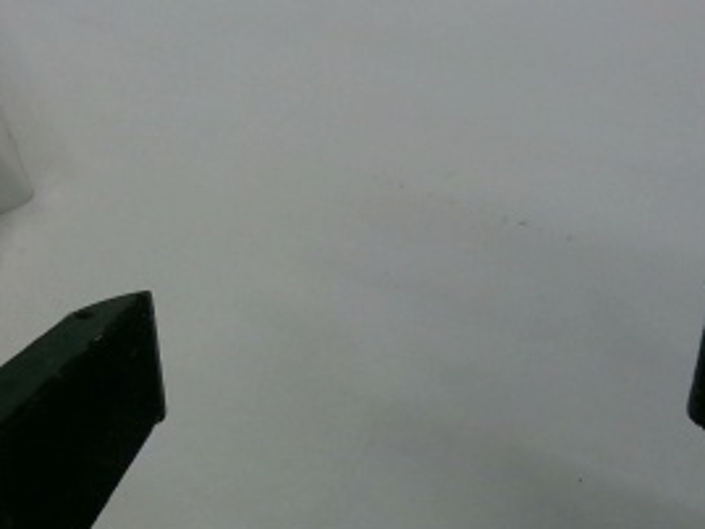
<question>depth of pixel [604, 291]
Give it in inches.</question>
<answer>6.0 inches</answer>
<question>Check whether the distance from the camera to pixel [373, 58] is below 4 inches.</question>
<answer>No</answer>
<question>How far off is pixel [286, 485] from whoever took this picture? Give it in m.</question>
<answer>0.131 metres</answer>
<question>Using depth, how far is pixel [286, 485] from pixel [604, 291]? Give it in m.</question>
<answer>0.097 metres</answer>
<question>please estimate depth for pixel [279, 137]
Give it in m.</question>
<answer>0.214 metres</answer>
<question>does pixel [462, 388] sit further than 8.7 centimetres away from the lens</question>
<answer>Yes</answer>
